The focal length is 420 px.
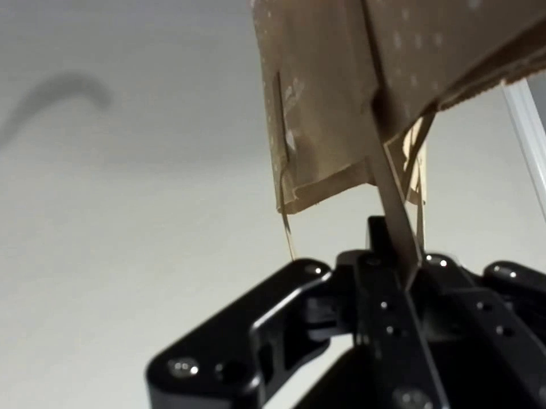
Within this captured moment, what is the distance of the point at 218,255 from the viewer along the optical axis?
607mm

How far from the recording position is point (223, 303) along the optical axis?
58.7 centimetres

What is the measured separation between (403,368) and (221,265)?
540 mm

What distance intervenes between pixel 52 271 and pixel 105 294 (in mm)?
71

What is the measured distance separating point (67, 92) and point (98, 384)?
403 mm

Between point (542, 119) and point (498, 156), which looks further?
point (542, 119)

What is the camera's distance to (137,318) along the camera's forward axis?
1.850 feet

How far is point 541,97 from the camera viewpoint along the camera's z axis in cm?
141.4

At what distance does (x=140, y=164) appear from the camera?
0.626m

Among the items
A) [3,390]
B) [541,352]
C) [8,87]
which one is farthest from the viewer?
[8,87]

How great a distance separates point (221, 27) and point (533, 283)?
27.57 inches

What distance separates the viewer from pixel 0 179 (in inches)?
23.06

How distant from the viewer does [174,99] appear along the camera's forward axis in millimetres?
663

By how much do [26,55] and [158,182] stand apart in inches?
10.28

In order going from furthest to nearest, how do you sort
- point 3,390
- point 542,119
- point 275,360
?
point 542,119, point 3,390, point 275,360

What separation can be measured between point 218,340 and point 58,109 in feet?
2.054

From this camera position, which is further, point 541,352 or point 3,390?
point 3,390

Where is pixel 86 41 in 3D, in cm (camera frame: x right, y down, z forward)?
(-27.7, -24.4, 65.9)

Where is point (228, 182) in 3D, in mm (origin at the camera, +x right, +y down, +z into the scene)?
(-65, -33, 641)

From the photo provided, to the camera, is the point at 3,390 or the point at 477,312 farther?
the point at 3,390

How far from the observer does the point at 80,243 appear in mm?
579

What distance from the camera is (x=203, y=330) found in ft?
0.325

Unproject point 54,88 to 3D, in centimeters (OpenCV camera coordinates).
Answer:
(-31.0, -16.5, 63.2)
